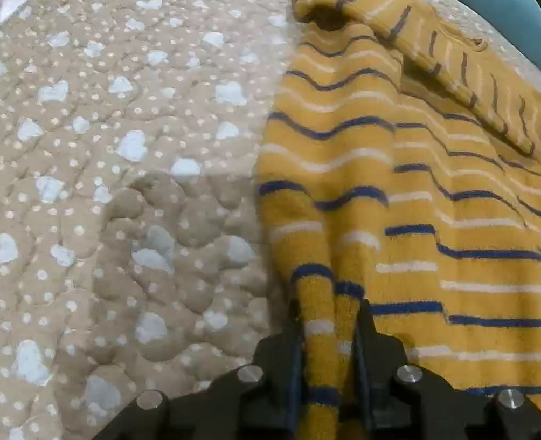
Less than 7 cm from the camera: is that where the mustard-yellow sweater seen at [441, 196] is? no
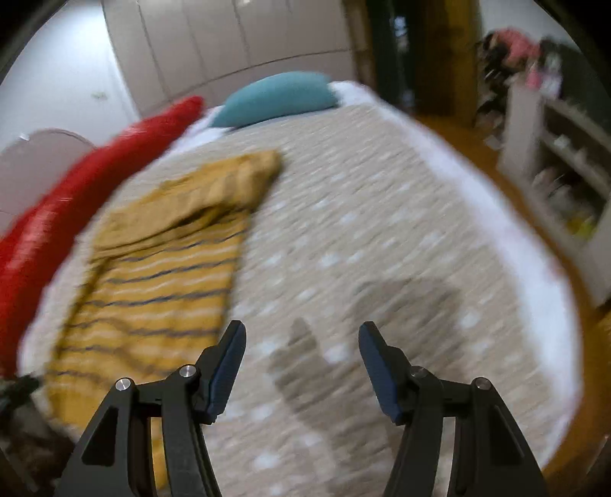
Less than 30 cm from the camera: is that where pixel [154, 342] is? yes
